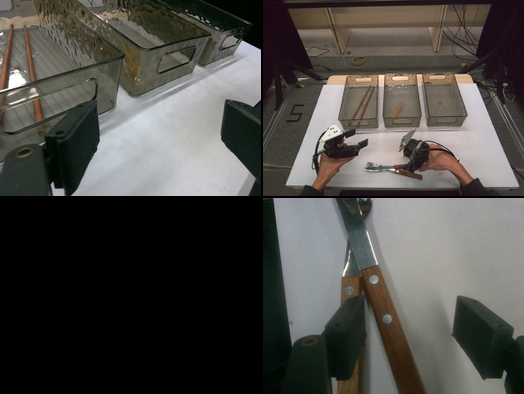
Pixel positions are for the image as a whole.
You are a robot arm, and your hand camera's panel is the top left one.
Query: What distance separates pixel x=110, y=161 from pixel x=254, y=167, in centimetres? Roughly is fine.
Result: About 13 cm.
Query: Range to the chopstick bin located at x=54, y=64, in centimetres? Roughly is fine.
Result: About 28 cm.
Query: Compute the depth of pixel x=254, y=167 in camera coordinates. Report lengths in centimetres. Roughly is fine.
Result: About 7 cm.
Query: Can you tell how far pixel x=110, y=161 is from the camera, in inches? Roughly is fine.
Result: About 7 in.
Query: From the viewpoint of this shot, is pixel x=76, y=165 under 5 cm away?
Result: No.
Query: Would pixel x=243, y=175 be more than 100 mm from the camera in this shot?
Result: Yes.
